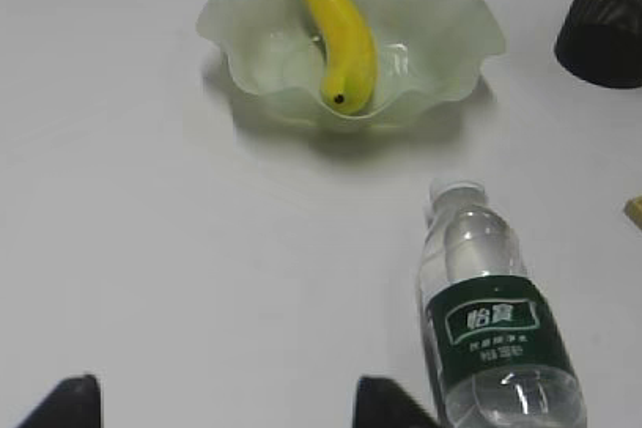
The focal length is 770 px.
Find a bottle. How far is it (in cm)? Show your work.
Pixel: (507, 387)
Endpoints: (427, 347), (545, 302)
Size in pixels = sqrt((545 - 427)**2 + (347 - 302)**2) = 126 px
Physical size ~ 6.1 cm
Depth = focal length * physical size / size in pixels = 770 * 6.1 / 126 = 37.3 cm
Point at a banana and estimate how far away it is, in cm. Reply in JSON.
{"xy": [353, 65], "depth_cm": 51.6}
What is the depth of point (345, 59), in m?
0.531
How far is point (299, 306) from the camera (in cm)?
43.9
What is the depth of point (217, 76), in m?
0.585
